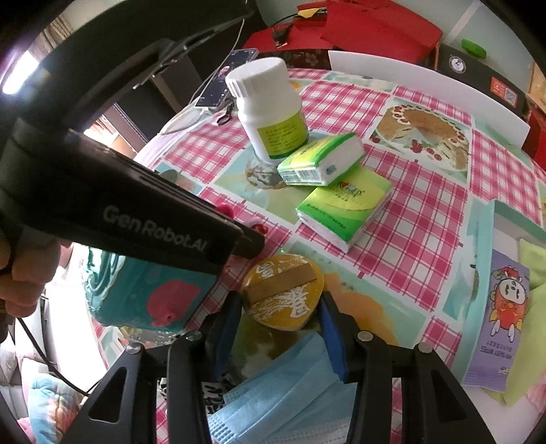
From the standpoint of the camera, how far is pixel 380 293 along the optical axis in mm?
125

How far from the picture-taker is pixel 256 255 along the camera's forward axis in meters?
0.150

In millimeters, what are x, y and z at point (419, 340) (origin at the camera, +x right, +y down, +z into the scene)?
(93, 65, 103)

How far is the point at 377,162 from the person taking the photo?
0.172 metres

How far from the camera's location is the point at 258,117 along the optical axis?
148mm

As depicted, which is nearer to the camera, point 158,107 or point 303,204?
point 303,204

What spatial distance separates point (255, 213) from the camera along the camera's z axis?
0.183 meters

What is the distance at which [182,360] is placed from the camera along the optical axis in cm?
6.2

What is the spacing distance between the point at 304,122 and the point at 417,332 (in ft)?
0.633

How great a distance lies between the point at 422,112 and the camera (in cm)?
17.8

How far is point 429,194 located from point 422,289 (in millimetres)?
84

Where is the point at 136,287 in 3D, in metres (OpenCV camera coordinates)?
(-0.079, 0.026, 0.096)

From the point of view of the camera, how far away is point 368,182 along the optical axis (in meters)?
0.138

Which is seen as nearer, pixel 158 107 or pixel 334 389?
pixel 334 389

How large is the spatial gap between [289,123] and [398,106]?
6.49 inches

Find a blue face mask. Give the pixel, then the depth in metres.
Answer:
[283,396], 0.086 metres

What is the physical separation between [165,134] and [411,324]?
1.465 feet

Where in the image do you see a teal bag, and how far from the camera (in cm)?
(143,290), 10.3 cm

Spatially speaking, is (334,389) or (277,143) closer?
(334,389)
